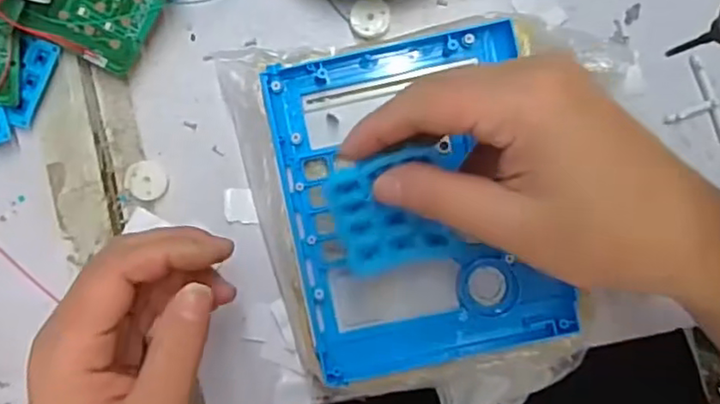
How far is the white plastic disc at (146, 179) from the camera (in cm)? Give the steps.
Opposite edges: (124, 181), (168, 181)
Physical span ~ 2.6 cm
Apparent span = 168 - 124 = 44 px
Focal length ~ 630 px
Distance from the camera = focal length * physical span / apparent span = 630 * 2.6 / 44 = 37.2 cm
